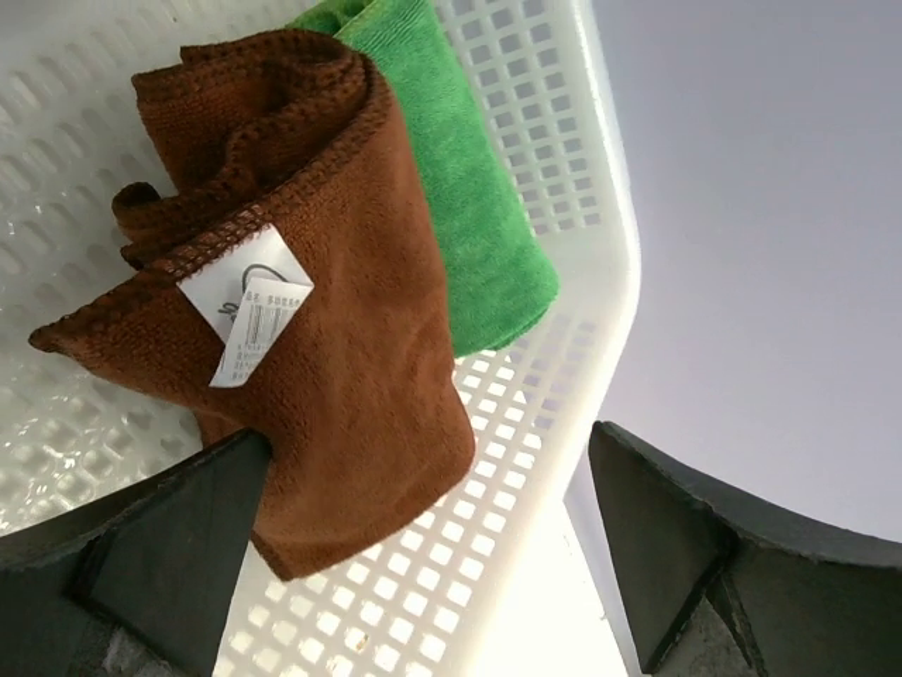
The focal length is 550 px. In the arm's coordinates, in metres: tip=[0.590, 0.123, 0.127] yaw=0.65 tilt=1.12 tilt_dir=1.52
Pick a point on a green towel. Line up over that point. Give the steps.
Green towel: pixel (481, 212)
Spot straight below the gripper: (357, 419)
Gap right in the image ≈ 0.074 m
Gap up in the image ≈ 0.072 m
Image right, in the arm's axes = (cos(yaw), sin(yaw)) = (cos(0.65), sin(0.65)) = (0.796, 0.605)
Image up, in the arm's axes = (-sin(yaw), cos(yaw)) = (-0.605, 0.796)
Move = gap right × image right + gap up × image up = 0.074 × (0.796, 0.605) + 0.072 × (-0.605, 0.796) = (0.015, 0.102) m
Target = tip + move = (0.590, 0.123) + (0.015, 0.102) = (0.605, 0.225) m
Distance to move = √(0.015² + 0.102²) = 0.103 m
Lined up already (within 0.02 m)? 0.103 ≥ 0.02, so no
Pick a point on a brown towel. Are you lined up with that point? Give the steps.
Brown towel: pixel (323, 282)
Spot straight below the gripper: (357, 419)
Gap right in the image ≈ -0.025 m
Gap up in the image ≈ 0.039 m
Image right, in the arm's axes = (cos(yaw), sin(yaw)) = (cos(0.65), sin(0.65)) = (0.796, 0.605)
Image up, in the arm's axes = (-sin(yaw), cos(yaw)) = (-0.605, 0.796)
Move = gap right × image right + gap up × image up = -0.025 × (0.796, 0.605) + 0.039 × (-0.605, 0.796) = (-0.043, 0.016) m
Target = tip + move = (0.590, 0.123) + (-0.043, 0.016) = (0.547, 0.139) m
Distance to move = √((-0.043)² + 0.016²) = 0.046 m
Lined up (within 0.02 m)? 0.046 ≥ 0.02, so no
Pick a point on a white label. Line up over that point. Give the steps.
White label: pixel (252, 318)
Spot straight below the gripper: (357, 419)
Gap right in the image ≈ -0.044 m
Gap up in the image ≈ 0.031 m
Image right, in the arm's axes = (cos(yaw), sin(yaw)) = (cos(0.65), sin(0.65)) = (0.796, 0.605)
Image up, in the arm's axes = (-sin(yaw), cos(yaw)) = (-0.605, 0.796)
Move = gap right × image right + gap up × image up = -0.044 × (0.796, 0.605) + 0.031 × (-0.605, 0.796) = (-0.054, -0.002) m
Target = tip + move = (0.590, 0.123) + (-0.054, -0.002) = (0.536, 0.121) m
Distance to move = √((-0.054)² + (-0.002)²) = 0.054 m
Lined up already (within 0.02 m)? 0.054 ≥ 0.02, so no
